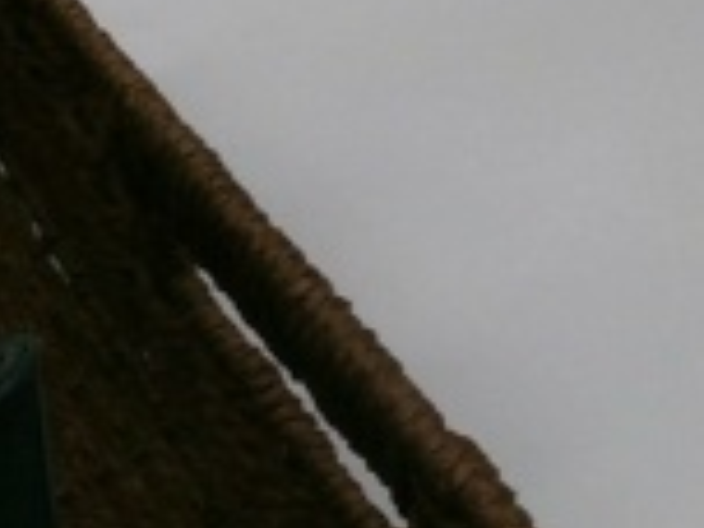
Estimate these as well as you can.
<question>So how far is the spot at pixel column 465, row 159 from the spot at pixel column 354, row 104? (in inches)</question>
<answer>Roughly 1.8 in.</answer>
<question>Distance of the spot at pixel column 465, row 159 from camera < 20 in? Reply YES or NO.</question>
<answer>YES</answer>
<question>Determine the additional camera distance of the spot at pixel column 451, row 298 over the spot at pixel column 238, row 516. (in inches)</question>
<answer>Something like 2.5 in.</answer>
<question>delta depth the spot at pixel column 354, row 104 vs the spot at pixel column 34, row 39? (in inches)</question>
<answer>Something like 5.7 in.</answer>
